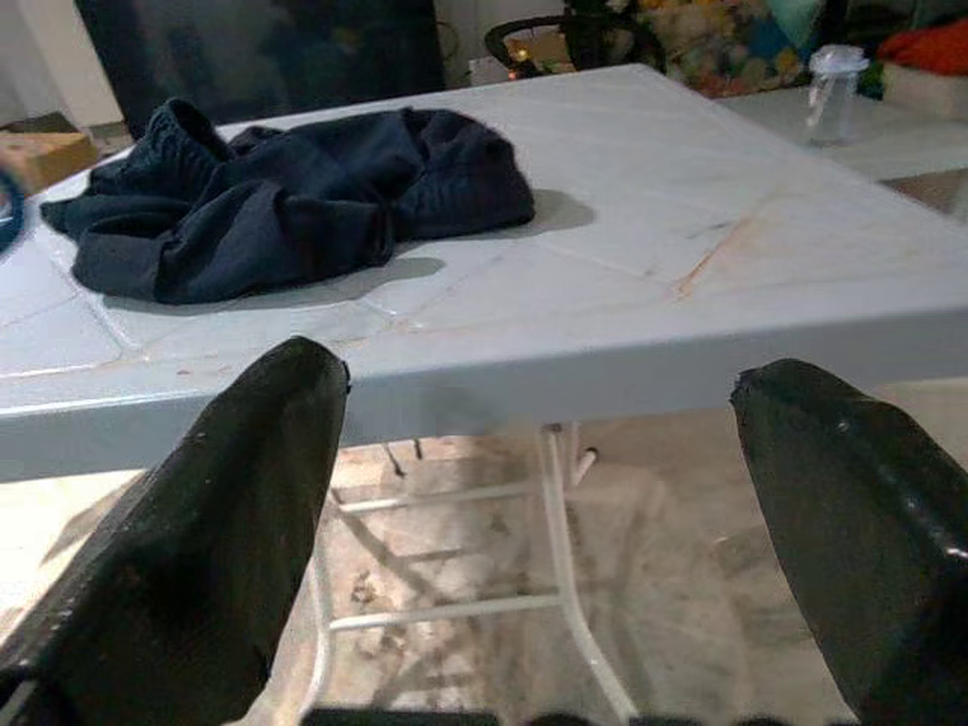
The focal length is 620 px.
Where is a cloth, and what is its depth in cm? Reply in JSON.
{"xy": [200, 218], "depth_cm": 35.3}
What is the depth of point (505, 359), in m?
0.276
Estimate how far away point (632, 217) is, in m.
0.400
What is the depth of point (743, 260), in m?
0.324
